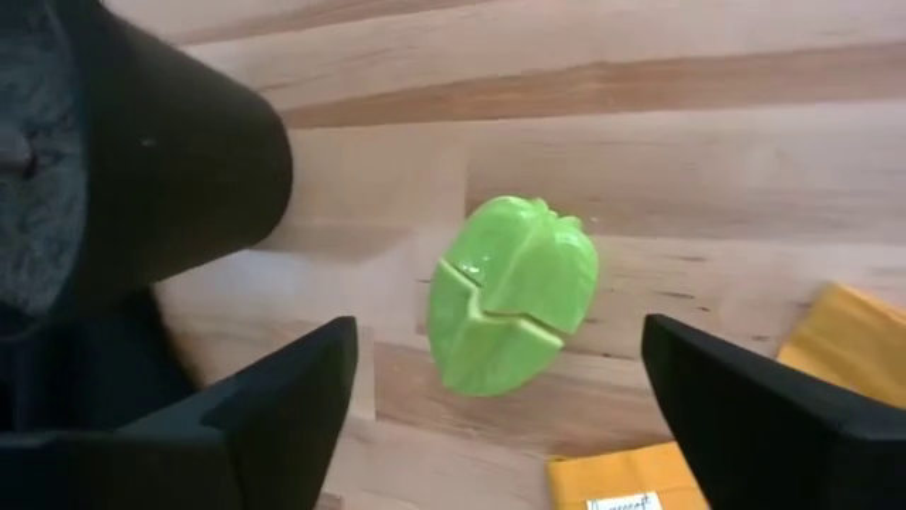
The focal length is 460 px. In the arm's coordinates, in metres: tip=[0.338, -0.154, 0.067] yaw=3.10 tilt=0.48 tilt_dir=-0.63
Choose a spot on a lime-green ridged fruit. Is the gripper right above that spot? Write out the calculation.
Lime-green ridged fruit: pixel (514, 281)
Spot straight below the gripper: (545, 302)
Offset right in the image ~ -0.009 m
Offset up in the image ~ 0.007 m
Image right, in the arm's axes = (cos(yaw), sin(yaw)) = (cos(3.10), sin(3.10)) = (-0.999, 0.042)
Image up, in the arm's axes = (-sin(yaw), cos(yaw)) = (-0.042, -0.999)
Move = offset right * image right + offset up * image up = -0.009 * (-0.999, 0.042) + 0.007 * (-0.042, -0.999) = (0.009, -0.007) m
Goal = tip + move = (0.338, -0.154) + (0.009, -0.007) = (0.347, -0.161) m
Length of the move = sqrt(0.009**2 + (-0.007)**2) = 0.011 m
Lined up (within 0.02 m)? 0.011 < 0.02, so yes
